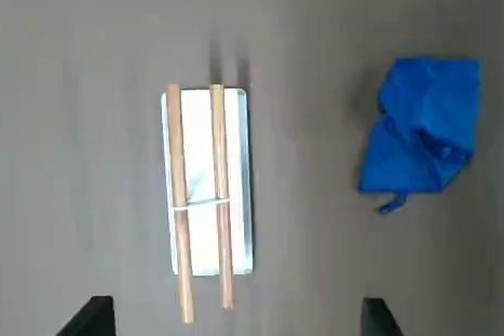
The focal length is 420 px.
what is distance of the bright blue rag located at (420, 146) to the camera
Roughly 53.1 centimeters.

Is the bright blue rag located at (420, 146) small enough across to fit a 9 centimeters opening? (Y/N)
N.

